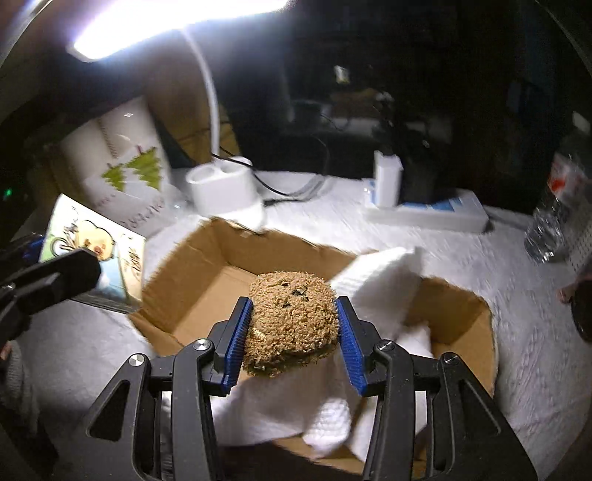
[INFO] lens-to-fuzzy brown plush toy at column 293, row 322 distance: 10.3 cm
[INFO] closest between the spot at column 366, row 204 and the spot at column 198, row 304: the spot at column 198, row 304
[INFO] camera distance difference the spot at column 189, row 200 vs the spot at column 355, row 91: 9.7 cm
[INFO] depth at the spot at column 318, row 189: 34.7 cm
